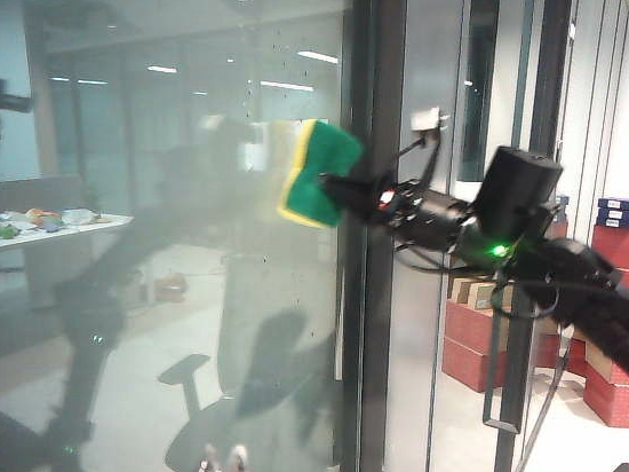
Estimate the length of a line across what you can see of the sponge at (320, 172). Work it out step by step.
Actual size ≈ 10.8 cm
Edge pixels: (304, 223), (335, 127)
Size in the image = sqrt((335 - 304)^2 + (223 - 127)^2) = 101 px
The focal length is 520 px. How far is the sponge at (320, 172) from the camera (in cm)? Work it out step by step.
Distance = focal length * actual size / size in the image = 520 * 10.8 / 101 = 55.6 cm
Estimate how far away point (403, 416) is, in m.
0.855
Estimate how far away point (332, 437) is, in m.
0.870
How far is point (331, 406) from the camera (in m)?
0.854
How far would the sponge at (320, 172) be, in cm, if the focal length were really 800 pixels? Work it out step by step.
Distance = focal length * actual size / size in the image = 800 * 10.8 / 101 = 85.5 cm
